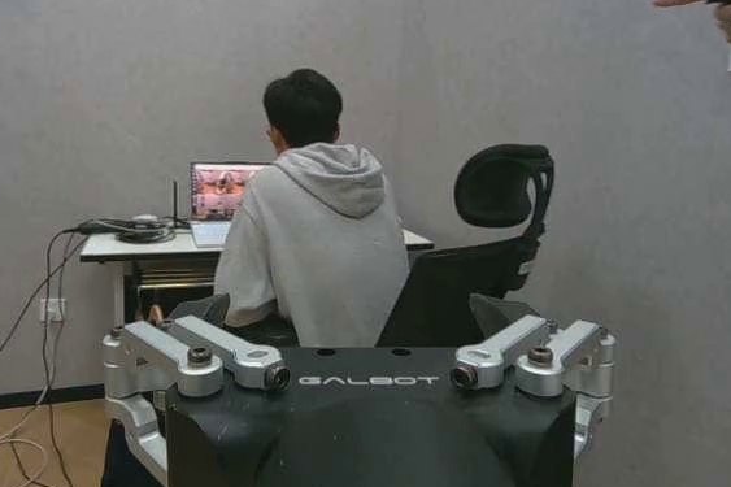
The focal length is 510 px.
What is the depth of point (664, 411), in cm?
111.3
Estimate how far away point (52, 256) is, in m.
1.964
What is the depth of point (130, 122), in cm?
198.9
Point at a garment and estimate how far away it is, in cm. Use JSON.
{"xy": [316, 255], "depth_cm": 108.4}
